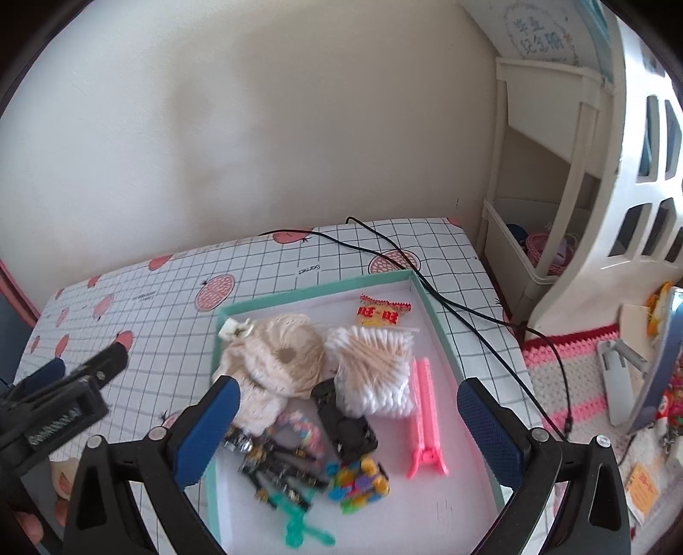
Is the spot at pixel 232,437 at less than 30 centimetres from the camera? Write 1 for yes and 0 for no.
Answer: 1
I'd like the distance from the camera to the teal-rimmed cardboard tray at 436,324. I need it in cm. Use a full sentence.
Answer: The camera is separated from the teal-rimmed cardboard tray at 436,324 by 24.6 centimetres.
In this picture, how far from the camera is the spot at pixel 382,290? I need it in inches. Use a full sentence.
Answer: From the viewpoint of this photo, the spot at pixel 382,290 is 11.8 inches away.
